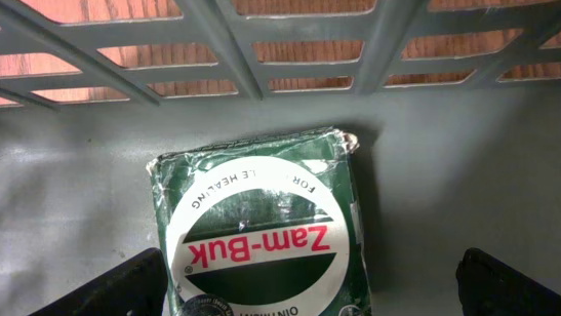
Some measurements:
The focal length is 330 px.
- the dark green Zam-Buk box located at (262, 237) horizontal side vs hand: Left.
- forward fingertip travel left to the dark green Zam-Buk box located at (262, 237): 0.9 cm.
